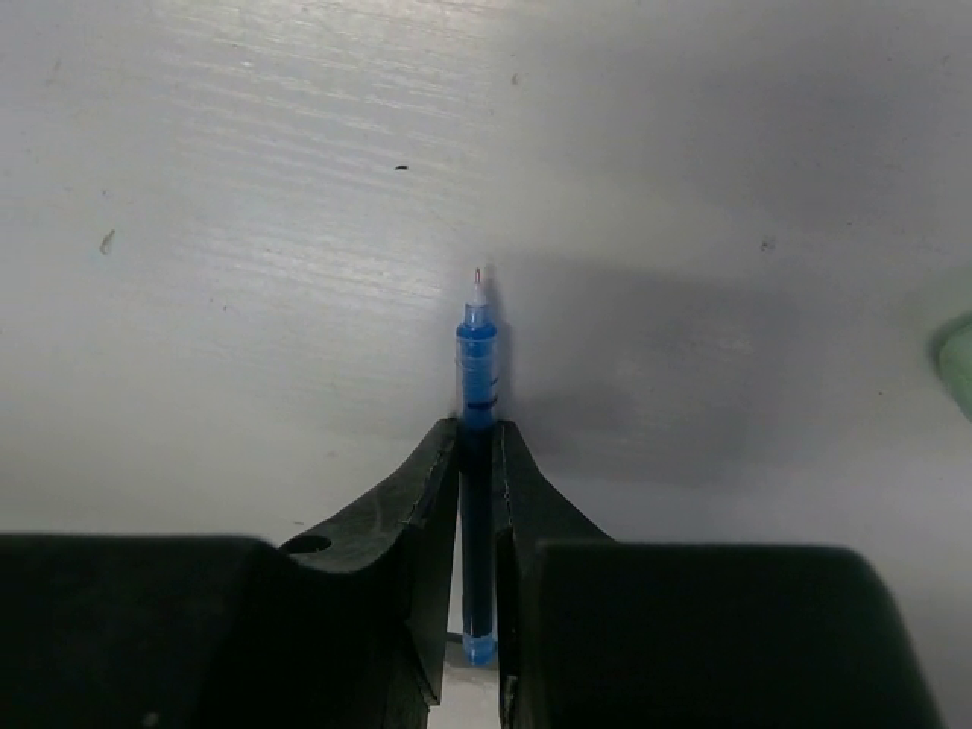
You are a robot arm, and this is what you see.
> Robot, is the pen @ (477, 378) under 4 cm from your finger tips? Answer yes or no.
yes
